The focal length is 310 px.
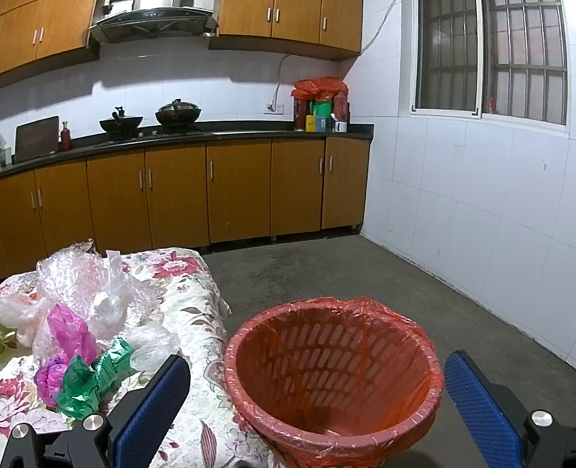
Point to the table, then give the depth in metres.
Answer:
[200,422], 0.265 metres

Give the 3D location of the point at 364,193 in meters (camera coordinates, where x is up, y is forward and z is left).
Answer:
(0.323, 2.301, -0.582)

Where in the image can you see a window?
[493, 39]

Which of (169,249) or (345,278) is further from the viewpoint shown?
(345,278)

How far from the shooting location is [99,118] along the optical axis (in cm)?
191.1

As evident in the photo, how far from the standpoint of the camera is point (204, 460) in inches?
8.85

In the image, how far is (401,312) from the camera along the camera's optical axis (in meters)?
1.360

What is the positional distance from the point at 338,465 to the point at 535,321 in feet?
4.559

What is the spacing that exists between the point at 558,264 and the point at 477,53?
123.2cm

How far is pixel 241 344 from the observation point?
397mm

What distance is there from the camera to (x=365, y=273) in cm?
176.4

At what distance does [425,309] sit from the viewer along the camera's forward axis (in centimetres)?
137.7

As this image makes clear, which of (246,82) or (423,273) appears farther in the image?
(246,82)

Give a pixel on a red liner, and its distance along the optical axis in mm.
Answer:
[334,382], 514 mm

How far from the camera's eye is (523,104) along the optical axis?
1.196m

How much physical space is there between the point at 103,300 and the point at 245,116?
225.5 cm

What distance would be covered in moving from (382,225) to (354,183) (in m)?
0.386

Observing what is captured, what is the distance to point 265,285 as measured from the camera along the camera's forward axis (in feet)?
5.338

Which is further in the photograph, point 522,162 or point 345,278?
point 345,278

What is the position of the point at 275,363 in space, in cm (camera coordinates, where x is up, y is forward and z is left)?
(-20.8, 46.3, 2.3)
